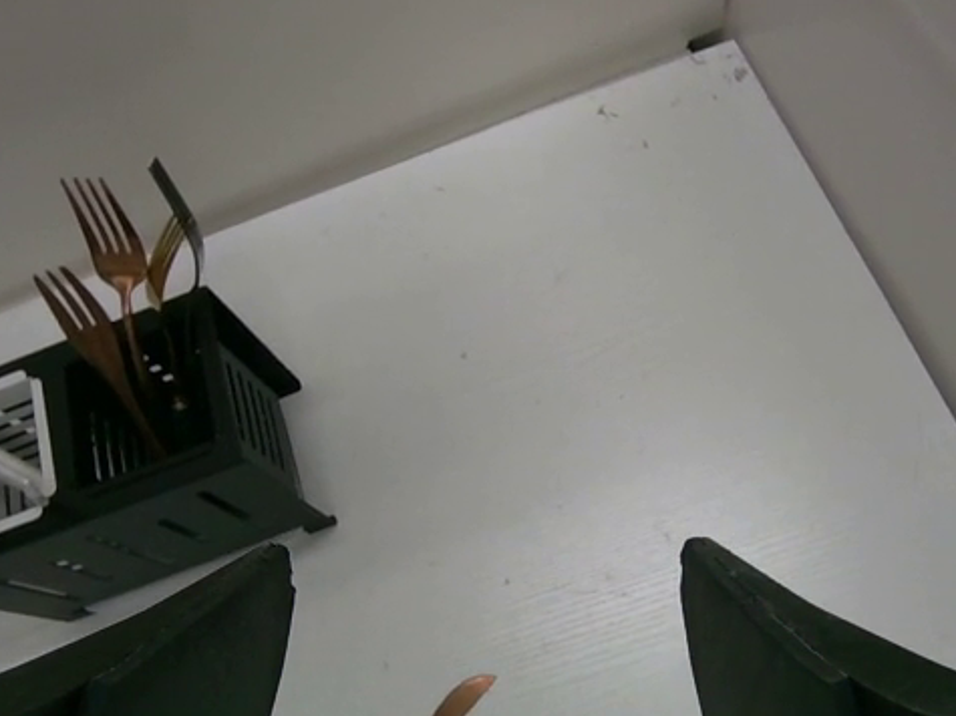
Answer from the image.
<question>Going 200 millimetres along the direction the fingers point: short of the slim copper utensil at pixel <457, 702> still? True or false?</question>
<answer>false</answer>
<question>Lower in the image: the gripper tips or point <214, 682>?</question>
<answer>point <214, 682></answer>
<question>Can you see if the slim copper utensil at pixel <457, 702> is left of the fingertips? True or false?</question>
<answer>true</answer>
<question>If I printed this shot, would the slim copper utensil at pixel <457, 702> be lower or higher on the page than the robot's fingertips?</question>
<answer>lower</answer>
